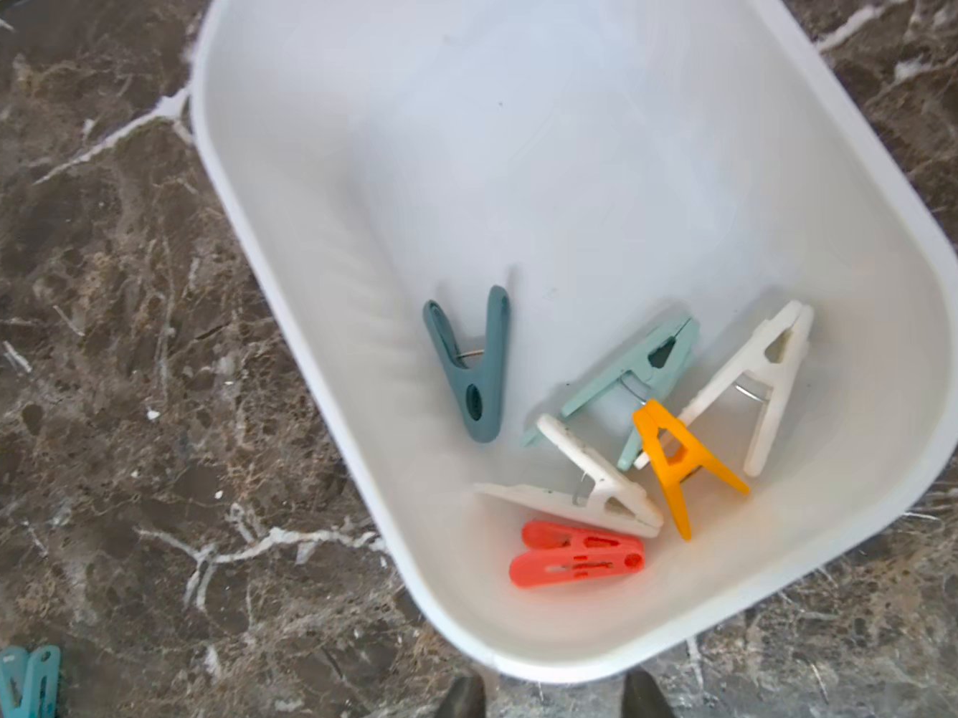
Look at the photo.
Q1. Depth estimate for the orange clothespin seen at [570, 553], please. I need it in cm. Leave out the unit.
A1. 17.0

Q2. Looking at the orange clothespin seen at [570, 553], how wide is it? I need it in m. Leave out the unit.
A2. 0.019

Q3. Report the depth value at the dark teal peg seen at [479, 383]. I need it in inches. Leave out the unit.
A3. 7.5

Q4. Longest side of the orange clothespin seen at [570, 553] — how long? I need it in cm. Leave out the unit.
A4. 4.4

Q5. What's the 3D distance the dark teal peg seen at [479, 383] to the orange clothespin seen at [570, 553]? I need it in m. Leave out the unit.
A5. 0.071

